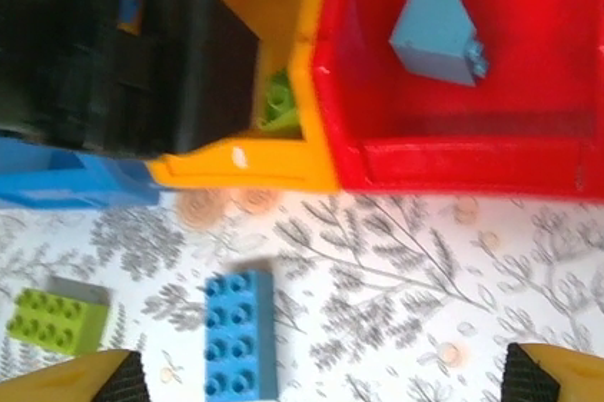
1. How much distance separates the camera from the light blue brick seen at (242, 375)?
267 millimetres
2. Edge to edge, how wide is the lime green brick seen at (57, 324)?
31 millimetres
